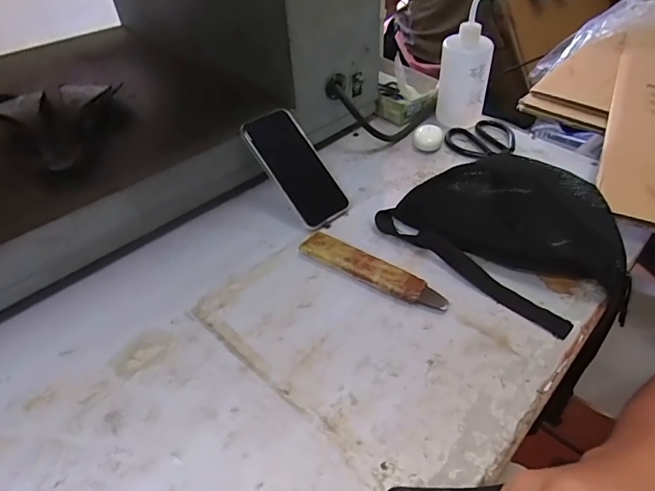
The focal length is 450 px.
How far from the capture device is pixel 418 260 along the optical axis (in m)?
0.542

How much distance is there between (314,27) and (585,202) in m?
0.414

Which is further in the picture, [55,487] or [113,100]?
[113,100]

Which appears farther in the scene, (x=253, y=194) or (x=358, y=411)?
(x=253, y=194)

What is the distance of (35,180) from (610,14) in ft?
3.401

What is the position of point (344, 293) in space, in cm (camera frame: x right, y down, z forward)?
(2.1, 5.4, 51.4)

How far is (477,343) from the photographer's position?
0.452 m

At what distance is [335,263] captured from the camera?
53.2 cm

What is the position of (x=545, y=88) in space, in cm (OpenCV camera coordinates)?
(36.6, -26.4, 73.1)

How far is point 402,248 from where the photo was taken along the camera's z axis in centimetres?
56.0

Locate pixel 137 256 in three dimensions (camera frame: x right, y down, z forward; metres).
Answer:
(-0.228, 0.013, 0.575)

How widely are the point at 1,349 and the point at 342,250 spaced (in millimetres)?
356

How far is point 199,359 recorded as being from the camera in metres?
0.464

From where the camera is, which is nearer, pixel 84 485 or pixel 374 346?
pixel 84 485

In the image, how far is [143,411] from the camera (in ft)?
1.406

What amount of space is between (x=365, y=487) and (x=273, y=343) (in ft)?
0.548

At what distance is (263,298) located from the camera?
1.713 feet

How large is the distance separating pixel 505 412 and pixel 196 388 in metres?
0.287

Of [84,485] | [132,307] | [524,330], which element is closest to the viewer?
[84,485]

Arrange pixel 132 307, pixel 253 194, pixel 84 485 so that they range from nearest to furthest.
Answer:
1. pixel 84 485
2. pixel 132 307
3. pixel 253 194

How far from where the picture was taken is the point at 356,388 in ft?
1.405

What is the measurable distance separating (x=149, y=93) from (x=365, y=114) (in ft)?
1.088

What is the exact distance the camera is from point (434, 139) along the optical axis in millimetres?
698
